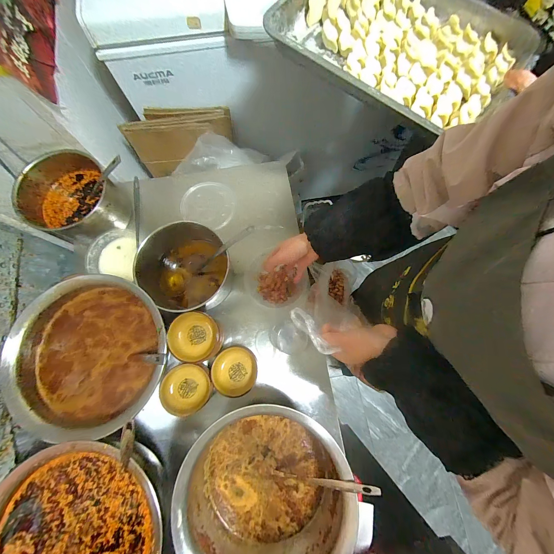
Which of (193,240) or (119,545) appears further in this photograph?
(193,240)

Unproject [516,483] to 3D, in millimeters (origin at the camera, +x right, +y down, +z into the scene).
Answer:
(229, 197, 230)

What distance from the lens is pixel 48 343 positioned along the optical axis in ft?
1.64

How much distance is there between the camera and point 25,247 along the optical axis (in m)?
0.53

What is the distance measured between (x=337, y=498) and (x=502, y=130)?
0.56m

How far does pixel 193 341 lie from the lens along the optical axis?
516 millimetres

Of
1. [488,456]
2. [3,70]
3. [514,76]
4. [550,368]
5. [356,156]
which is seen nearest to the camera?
[550,368]

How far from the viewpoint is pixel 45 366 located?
487 millimetres

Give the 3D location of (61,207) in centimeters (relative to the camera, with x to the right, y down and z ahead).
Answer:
(-53.2, -17.1, 59.6)

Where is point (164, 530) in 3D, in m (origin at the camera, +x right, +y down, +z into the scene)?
(-0.185, 0.418, 0.397)

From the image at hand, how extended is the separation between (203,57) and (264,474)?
942 millimetres

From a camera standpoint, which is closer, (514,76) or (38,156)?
(514,76)

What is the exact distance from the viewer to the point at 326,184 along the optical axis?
1184mm

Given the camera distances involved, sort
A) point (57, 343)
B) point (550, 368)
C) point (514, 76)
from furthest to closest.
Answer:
point (57, 343)
point (514, 76)
point (550, 368)

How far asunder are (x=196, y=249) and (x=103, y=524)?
0.54 metres

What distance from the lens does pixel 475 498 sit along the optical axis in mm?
253

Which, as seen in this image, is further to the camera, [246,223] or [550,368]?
[246,223]

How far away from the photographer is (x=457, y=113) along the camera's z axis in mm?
381

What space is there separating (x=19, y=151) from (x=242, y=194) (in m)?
0.50

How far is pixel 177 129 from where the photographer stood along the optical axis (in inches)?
26.78

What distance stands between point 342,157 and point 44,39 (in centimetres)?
94.5

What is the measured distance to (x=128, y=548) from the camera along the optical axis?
39.0 centimetres

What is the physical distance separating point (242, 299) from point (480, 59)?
2.274 ft
